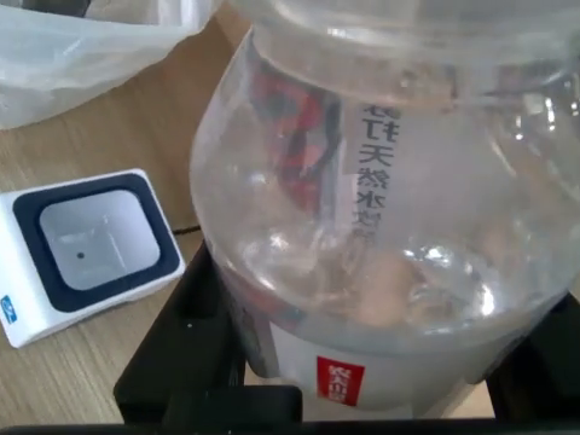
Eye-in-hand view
Which is at a greater distance from the camera, pixel (68, 170) or pixel (50, 406)?
Answer:
pixel (68, 170)
Is pixel (120, 352) out past 9.1 inches from the camera? Write 1 for yes and 0 for no.
Answer:
1
Compare the depth of pixel (172, 97) and pixel (79, 133); which is closer to the camera?
Answer:
pixel (79, 133)
Compute the depth of pixel (59, 308) in camera coordinates. I need it in inches.
Answer:
9.7
distance from camera to pixel (74, 355)? I need it in inches.
Answer:
11.2
Give the 3D distance separating pixel (79, 133) and pixel (50, 406). I need it in inches.
Answer:
8.2
